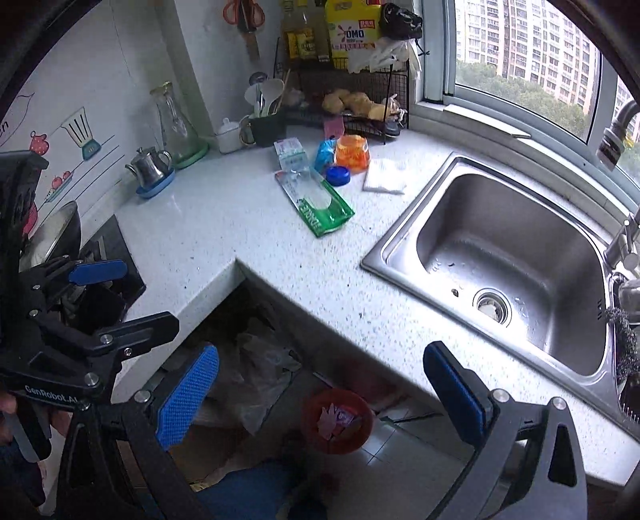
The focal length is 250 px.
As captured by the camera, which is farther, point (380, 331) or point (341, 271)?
point (341, 271)

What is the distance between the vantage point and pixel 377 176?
1.343 feet

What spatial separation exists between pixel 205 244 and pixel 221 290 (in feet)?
0.288

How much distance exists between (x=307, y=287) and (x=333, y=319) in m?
0.055

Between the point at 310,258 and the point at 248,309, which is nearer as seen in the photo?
the point at 310,258

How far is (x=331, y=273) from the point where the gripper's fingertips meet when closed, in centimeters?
17.8

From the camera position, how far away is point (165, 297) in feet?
1.025

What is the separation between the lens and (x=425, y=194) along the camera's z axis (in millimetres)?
371

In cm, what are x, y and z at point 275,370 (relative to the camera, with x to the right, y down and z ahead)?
(-17.0, 35.2, 81.0)

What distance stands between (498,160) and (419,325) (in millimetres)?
513

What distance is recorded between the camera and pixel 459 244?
0.551 metres

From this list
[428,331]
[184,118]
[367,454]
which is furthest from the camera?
[367,454]

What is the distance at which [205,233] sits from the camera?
15.16 inches

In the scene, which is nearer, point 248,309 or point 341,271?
point 341,271

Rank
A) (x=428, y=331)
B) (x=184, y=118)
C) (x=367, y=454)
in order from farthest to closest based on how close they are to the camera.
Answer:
(x=367, y=454)
(x=184, y=118)
(x=428, y=331)

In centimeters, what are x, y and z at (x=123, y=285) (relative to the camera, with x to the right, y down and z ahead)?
(-35.9, 2.4, 32.9)

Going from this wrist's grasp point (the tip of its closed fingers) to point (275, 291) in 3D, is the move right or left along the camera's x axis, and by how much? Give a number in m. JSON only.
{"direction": "left", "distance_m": 0.061}

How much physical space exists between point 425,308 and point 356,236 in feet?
0.452

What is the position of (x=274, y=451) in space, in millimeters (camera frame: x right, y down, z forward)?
(-194, 717, 771)

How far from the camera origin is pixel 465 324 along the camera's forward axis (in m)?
0.238

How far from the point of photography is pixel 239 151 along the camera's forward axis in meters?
0.579

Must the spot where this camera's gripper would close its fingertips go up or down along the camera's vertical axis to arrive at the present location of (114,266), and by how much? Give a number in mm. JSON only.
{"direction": "up", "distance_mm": 42}

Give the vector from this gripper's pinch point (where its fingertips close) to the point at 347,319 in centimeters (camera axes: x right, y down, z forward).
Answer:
(2.7, 1.6, 13.4)

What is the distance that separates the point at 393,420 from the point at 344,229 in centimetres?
78.4

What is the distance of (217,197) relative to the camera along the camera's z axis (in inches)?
17.62

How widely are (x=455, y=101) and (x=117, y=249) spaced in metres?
0.923

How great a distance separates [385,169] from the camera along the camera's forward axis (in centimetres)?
42.0
